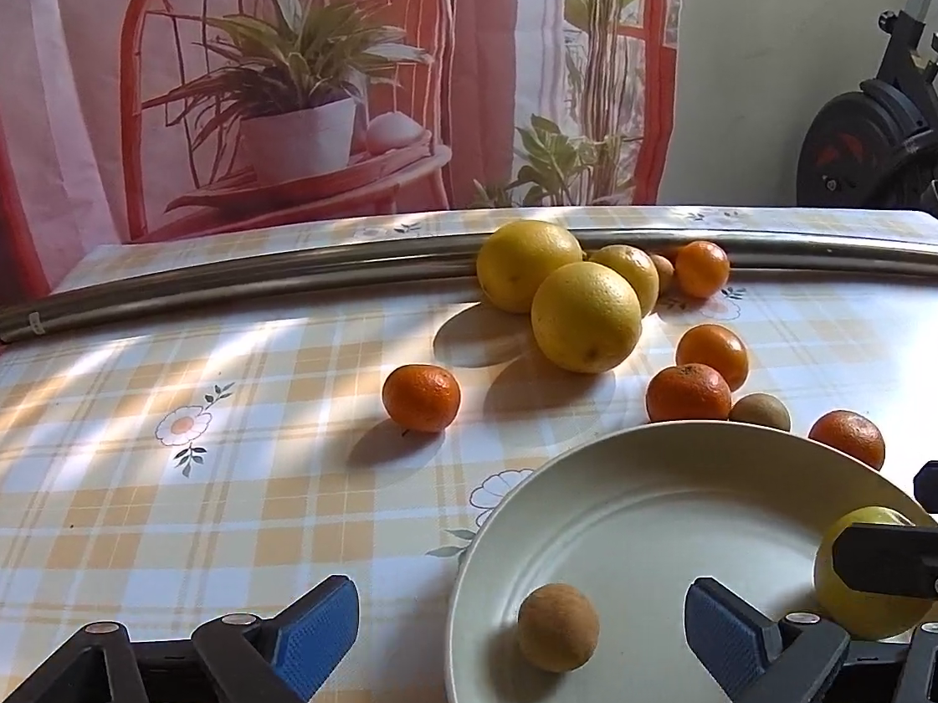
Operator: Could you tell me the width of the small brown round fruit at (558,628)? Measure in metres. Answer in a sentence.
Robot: The width across the small brown round fruit at (558,628) works out to 0.026 m.
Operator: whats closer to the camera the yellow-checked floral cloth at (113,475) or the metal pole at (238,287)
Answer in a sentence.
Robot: Of the yellow-checked floral cloth at (113,475) and the metal pole at (238,287), the camera is closer to the yellow-checked floral cloth.
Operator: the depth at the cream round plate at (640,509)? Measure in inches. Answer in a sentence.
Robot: The distance between the lens and the cream round plate at (640,509) is 9.2 in.
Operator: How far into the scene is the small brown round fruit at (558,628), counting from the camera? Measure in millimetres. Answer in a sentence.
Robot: The distance between the lens and the small brown round fruit at (558,628) is 178 mm.
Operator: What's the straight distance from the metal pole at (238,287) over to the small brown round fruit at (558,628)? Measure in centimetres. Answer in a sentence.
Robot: Between the metal pole at (238,287) and the small brown round fruit at (558,628), the distance is 30.3 cm.
